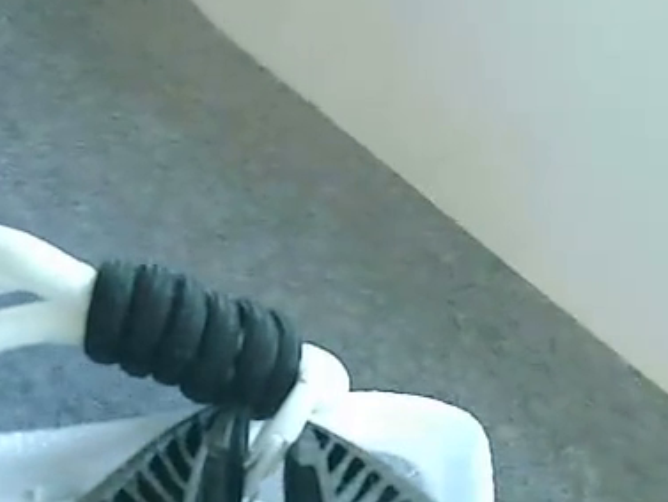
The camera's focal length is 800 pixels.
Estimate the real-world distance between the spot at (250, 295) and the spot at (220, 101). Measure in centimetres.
I get 15.4 centimetres.
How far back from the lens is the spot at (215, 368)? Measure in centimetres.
The camera is 12.5 centimetres from the spot at (215, 368).
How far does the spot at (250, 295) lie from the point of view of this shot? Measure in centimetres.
It's roughly 40.4 centimetres from the lens.
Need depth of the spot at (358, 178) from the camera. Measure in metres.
It's 0.487 metres away.
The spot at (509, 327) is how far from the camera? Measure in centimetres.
It's 43.4 centimetres away.
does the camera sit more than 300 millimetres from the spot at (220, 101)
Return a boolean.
True
